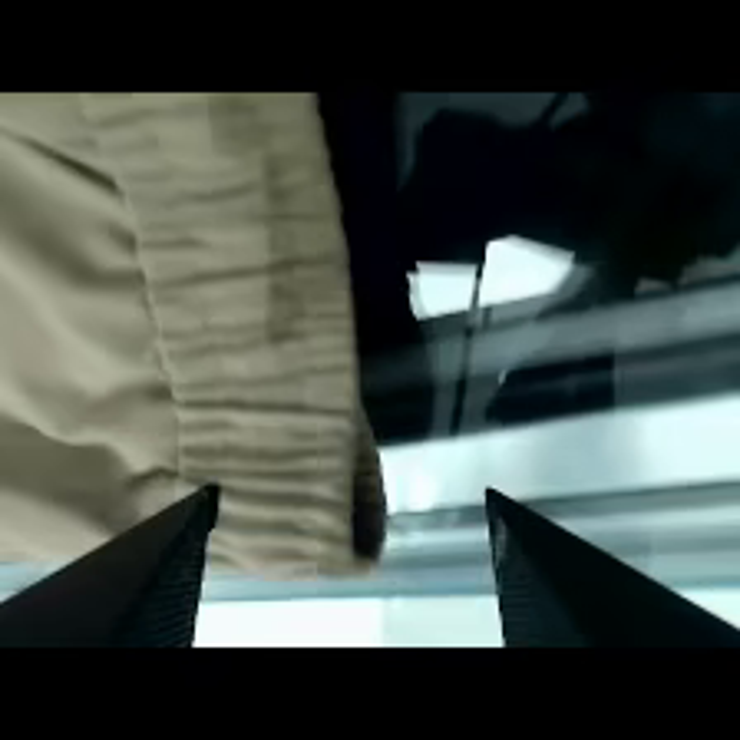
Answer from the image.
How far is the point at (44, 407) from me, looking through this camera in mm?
204 mm
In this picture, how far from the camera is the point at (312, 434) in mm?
181 mm
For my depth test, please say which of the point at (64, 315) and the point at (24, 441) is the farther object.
The point at (24, 441)
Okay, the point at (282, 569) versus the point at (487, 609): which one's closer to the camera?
The point at (282, 569)
